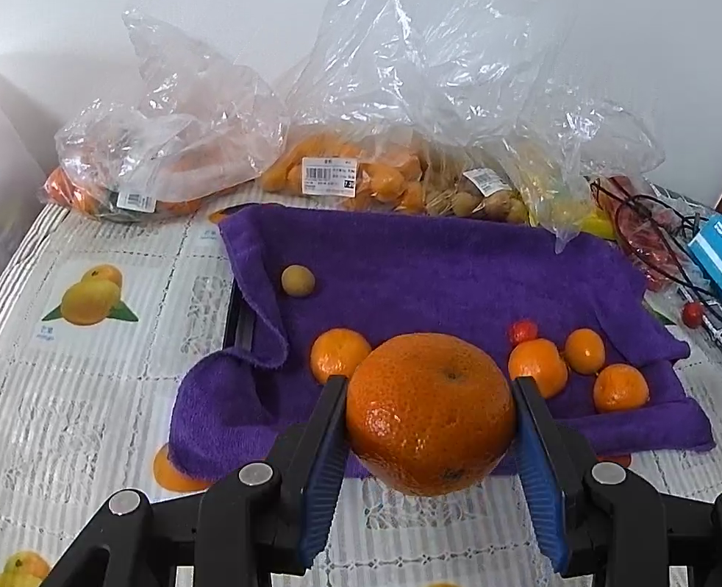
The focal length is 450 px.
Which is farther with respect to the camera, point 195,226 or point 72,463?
point 195,226

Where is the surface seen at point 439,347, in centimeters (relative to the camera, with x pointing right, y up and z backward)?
(1.8, -1.3, -10.4)

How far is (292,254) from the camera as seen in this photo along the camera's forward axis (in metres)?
0.367

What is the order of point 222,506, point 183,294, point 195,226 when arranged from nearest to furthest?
point 222,506
point 183,294
point 195,226

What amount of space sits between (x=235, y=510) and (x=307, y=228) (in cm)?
31.3

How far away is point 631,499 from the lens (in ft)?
0.202

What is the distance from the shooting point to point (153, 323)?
0.315 m

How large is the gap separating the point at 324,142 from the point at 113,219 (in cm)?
21.6

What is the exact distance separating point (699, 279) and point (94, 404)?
22.45 inches

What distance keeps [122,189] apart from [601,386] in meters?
0.416

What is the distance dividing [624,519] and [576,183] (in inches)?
10.01

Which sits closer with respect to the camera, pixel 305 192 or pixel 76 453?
pixel 76 453

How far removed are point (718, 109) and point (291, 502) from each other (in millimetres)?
725

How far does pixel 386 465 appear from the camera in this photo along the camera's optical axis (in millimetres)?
94

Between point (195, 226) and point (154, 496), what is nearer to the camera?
point (154, 496)

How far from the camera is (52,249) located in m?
0.350

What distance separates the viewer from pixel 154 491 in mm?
231

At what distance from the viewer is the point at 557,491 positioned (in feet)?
0.224

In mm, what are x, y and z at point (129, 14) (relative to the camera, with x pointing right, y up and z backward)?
(-180, 198, -254)

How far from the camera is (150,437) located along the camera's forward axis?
10.02 inches

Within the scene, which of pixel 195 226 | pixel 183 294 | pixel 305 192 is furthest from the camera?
pixel 305 192

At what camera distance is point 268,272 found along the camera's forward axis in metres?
0.338

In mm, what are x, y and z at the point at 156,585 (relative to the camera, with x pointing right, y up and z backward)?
(-38, -51, -62)
